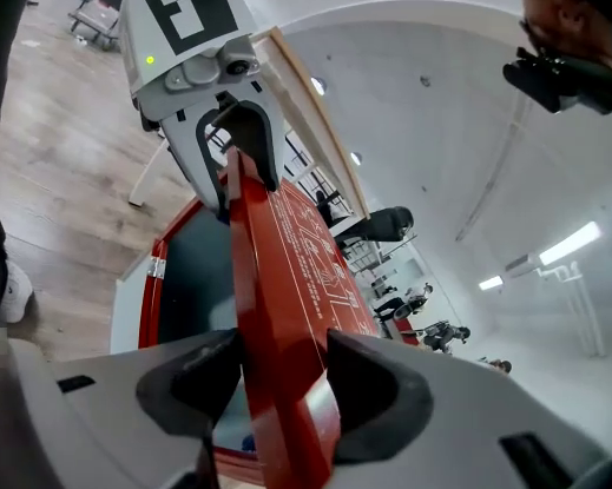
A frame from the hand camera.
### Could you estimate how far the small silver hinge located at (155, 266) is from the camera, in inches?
About 8.9 inches.

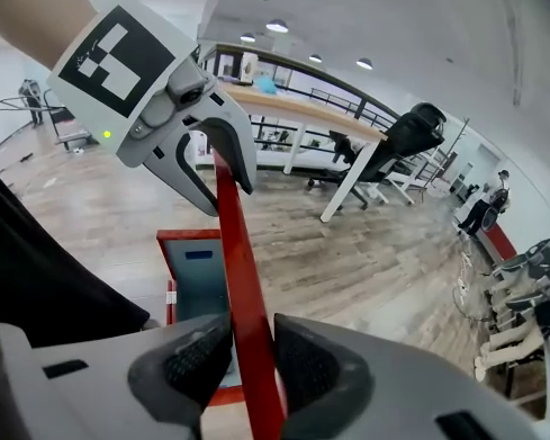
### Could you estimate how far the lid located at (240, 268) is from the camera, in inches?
About 5.0 inches.

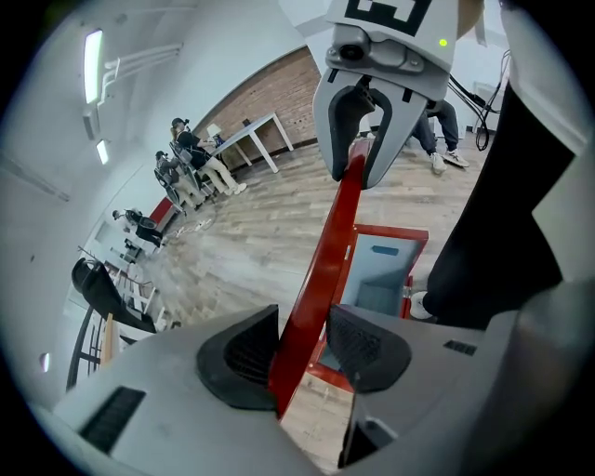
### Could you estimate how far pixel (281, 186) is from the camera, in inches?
About 66.8 inches.

